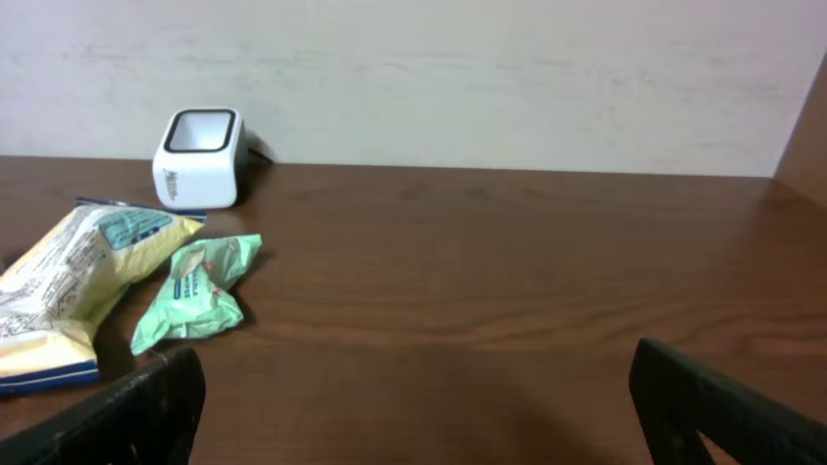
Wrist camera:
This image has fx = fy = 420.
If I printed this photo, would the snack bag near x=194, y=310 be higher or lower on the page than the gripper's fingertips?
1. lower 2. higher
2.
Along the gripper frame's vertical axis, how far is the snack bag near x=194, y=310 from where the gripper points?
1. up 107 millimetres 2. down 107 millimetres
2.
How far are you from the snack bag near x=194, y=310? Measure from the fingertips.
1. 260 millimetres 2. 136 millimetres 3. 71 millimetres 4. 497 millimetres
1.
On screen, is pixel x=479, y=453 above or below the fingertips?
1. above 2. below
2.
